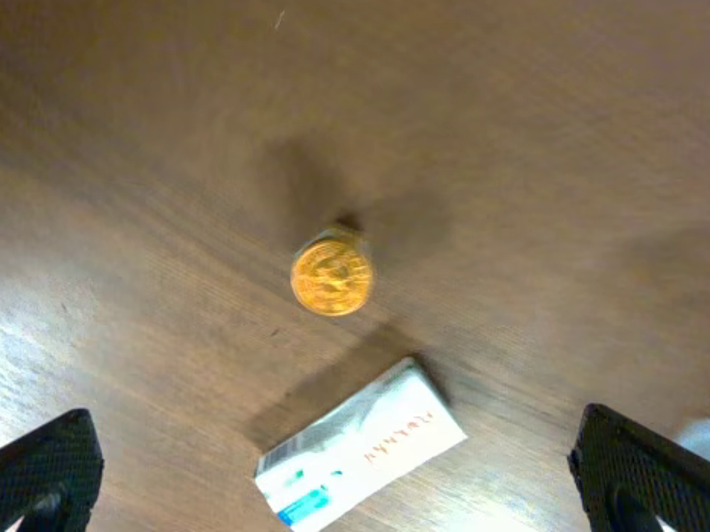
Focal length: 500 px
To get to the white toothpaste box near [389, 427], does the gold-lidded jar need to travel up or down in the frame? Down
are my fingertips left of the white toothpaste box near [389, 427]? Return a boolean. True
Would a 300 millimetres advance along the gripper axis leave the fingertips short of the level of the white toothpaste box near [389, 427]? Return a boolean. False
